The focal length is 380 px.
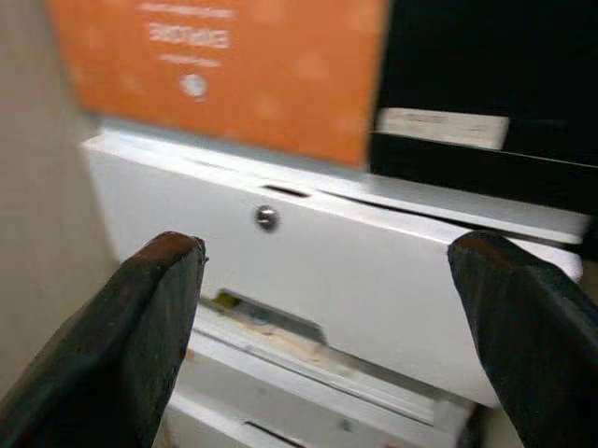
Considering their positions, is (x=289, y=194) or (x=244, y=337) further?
(x=244, y=337)

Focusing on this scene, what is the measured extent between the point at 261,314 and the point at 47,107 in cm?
29.4

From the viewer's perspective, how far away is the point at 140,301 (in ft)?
0.205

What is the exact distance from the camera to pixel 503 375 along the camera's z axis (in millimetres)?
76

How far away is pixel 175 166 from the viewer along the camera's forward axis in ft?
1.098

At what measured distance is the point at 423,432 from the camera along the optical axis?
365 mm

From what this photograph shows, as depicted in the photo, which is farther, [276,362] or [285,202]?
[276,362]

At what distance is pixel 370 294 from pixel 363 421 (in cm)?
17.4

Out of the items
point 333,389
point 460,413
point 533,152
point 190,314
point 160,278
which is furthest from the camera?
point 333,389

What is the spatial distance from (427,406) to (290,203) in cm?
24.3

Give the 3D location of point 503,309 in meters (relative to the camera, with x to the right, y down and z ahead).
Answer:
(0.041, 0.018, 0.075)

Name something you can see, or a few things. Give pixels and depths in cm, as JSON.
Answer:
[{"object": "small round lock", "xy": [265, 217], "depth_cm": 31.2}]

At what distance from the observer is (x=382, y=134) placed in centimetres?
24.8

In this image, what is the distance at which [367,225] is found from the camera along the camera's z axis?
0.271 m

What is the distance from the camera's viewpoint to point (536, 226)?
0.794ft

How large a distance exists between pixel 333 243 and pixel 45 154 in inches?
10.84

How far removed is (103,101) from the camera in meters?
0.346

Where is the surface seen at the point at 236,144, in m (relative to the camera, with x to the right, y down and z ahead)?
(-0.052, -0.064, 0.317)
